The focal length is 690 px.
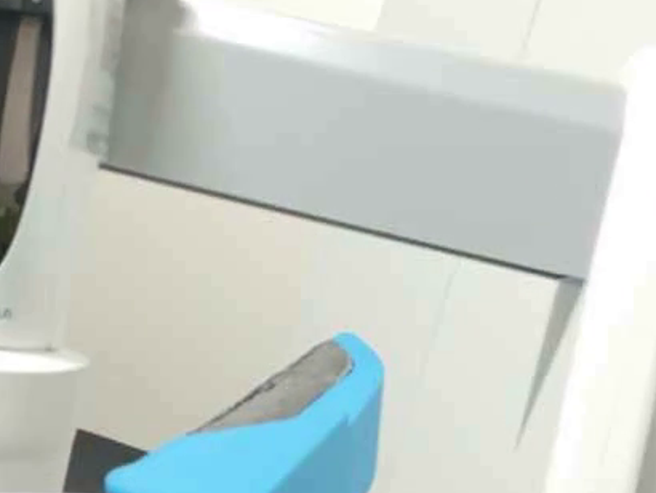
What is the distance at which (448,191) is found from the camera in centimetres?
18.0

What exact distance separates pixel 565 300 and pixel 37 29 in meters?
0.145

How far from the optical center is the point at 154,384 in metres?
1.045

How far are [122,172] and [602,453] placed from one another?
14.1 cm

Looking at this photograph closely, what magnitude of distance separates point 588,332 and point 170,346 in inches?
36.49

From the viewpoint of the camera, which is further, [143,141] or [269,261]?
[269,261]

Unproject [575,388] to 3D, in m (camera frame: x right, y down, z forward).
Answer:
(0.059, 0.034, 0.169)

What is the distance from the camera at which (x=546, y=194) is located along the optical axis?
0.585ft

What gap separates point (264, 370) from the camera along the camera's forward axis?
102.1 cm

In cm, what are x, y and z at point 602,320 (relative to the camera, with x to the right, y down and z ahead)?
(6.6, 1.8, 17.0)

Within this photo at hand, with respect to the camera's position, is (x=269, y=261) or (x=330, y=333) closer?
(x=330, y=333)

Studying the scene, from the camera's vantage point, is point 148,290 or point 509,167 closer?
point 509,167

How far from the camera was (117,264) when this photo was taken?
1036mm

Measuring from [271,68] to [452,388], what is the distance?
0.172 metres

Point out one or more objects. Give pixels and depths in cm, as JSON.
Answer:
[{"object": "pipette", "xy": [80, 98], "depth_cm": 15.7}]

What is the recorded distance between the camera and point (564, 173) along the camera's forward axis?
0.178m

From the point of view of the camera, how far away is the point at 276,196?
7.16 inches

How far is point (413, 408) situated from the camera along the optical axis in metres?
0.321
